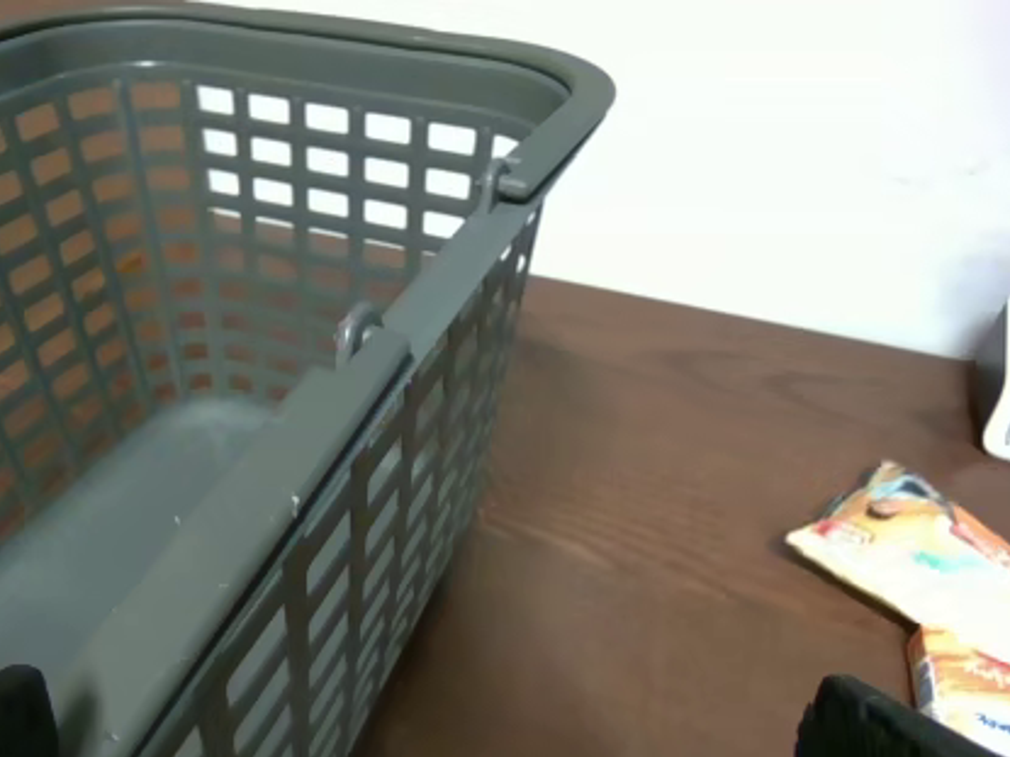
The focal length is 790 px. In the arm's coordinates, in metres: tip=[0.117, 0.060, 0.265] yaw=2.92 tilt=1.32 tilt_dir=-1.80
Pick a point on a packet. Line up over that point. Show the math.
Packet: pixel (979, 694)
Where the gripper would land: below the image
Error right in the image ≈ 0.287 m
Error up in the image ≈ 0.166 m
Image right, in the arm's axes = (cos(yaw), sin(yaw)) = (cos(2.92), sin(2.92)) = (-0.976, 0.220)
Image up, in the arm's axes = (-sin(yaw), cos(yaw)) = (-0.220, -0.976)
Move = error right · image right + error up · image up = 0.287 · (-0.976, 0.220) + 0.166 · (-0.220, -0.976) = (-0.317, -0.099) m
New position = tip + move = (0.117, 0.060) + (-0.317, -0.099) = (-0.200, -0.039) m
Length of the move = √((-0.317)² + (-0.099)²) = 0.332 m
Lined up before the move (within 0.02 m)? 0.332 ≥ 0.02, so no
